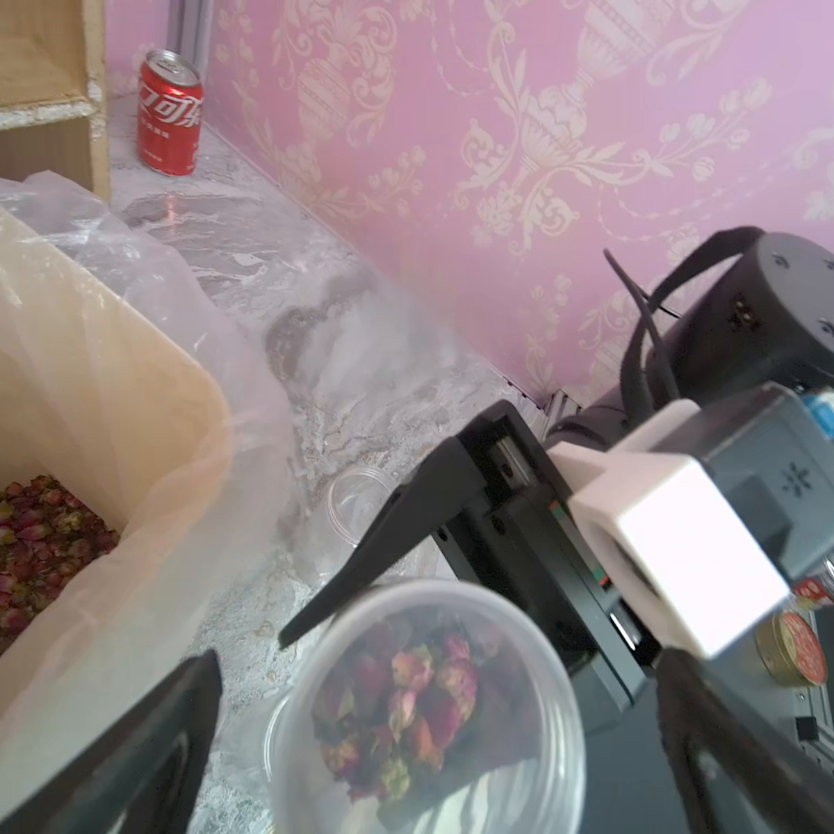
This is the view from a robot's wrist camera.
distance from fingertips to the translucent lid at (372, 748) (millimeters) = 18
